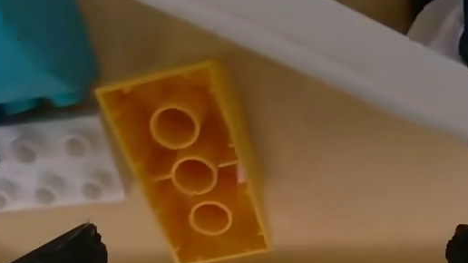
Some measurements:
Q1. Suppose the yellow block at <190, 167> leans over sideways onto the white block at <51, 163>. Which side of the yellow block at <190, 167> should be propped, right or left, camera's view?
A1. Left

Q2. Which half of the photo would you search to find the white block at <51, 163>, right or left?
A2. Left

